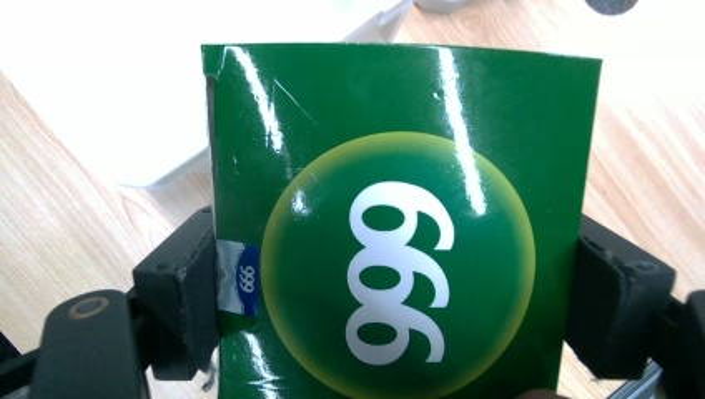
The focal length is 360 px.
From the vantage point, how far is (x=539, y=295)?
74 mm

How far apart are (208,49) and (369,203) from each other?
4.1 cm

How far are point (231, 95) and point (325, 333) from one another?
0.166 feet

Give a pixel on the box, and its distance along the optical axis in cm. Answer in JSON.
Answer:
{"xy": [399, 216], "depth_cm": 7.0}

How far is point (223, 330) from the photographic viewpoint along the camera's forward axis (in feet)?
0.252

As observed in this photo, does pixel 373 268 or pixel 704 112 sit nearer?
pixel 373 268

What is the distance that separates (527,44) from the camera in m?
0.272

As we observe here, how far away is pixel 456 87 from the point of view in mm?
66

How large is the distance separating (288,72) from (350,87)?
0.038ft

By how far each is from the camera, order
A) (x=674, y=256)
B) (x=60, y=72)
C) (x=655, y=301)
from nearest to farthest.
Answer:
(x=655, y=301), (x=60, y=72), (x=674, y=256)

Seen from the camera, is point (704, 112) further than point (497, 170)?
Yes

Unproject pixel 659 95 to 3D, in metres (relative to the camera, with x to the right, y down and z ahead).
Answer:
(0.239, -0.081, 0.279)

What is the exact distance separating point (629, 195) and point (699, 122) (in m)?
0.079

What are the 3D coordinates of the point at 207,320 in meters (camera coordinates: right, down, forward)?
(-0.029, 0.024, 0.073)

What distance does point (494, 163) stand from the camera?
6.9 centimetres

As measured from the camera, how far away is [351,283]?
72 mm

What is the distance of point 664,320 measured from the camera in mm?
63

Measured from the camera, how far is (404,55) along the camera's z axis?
0.213 ft
